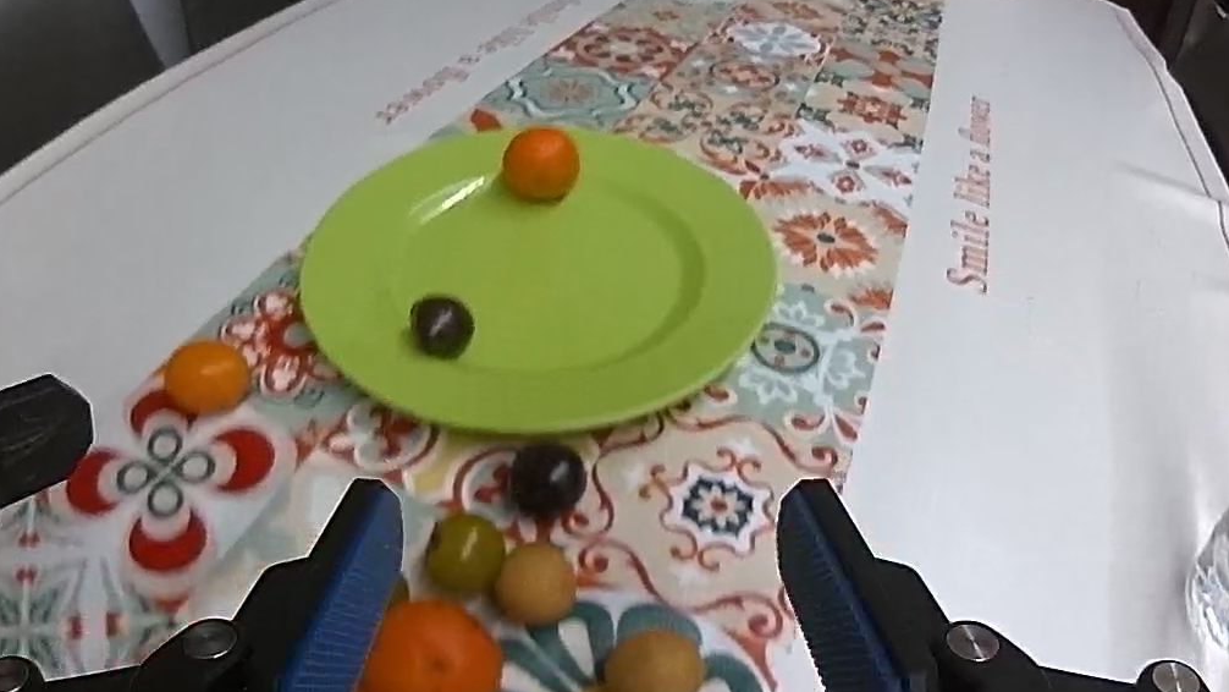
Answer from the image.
Input: I'm curious how wide the tan round fruit at x=534, y=591 is.
Output: approximately 1.0 inches
Input: How far does the tan round fruit at x=534, y=591 lie from the point of view of this shot?
Output: approximately 8.7 inches
